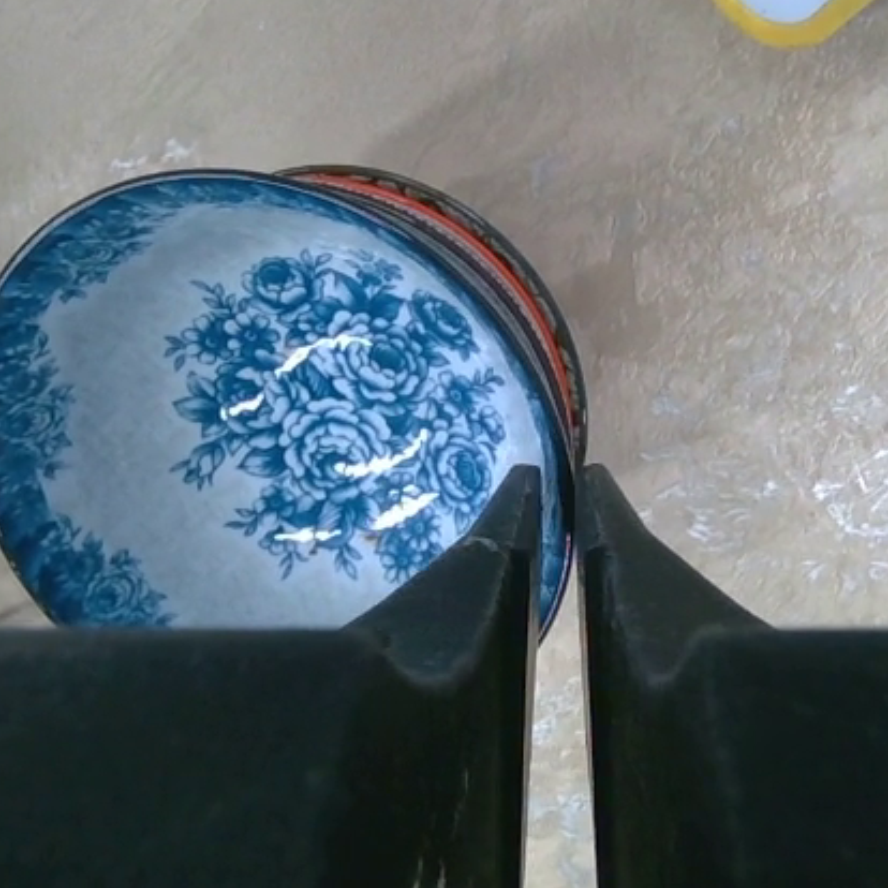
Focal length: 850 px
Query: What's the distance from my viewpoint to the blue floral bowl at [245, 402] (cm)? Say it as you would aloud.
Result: Nineteen centimetres
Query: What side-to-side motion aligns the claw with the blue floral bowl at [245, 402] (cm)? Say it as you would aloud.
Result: Left seven centimetres
